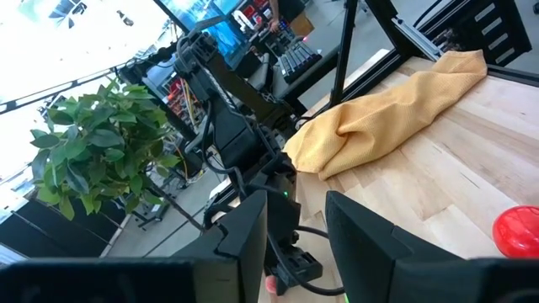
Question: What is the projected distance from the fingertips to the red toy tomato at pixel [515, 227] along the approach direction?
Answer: 6.7 in.

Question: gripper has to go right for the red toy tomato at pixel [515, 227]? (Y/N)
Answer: Y.

